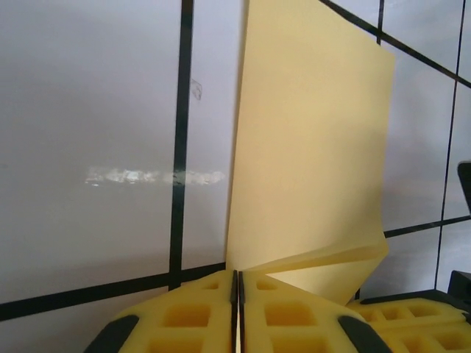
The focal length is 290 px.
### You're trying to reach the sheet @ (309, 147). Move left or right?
right

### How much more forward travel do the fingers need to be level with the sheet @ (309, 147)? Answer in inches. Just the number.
1.6

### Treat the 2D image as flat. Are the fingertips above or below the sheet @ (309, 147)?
below

